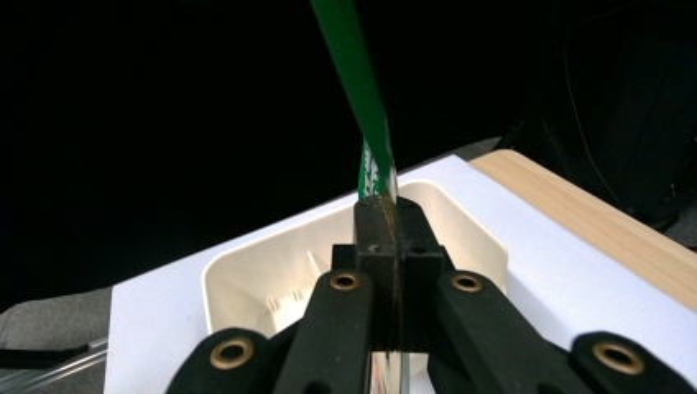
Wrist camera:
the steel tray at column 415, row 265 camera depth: Can't see any steel tray
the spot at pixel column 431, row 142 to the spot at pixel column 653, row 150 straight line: 68.8 cm
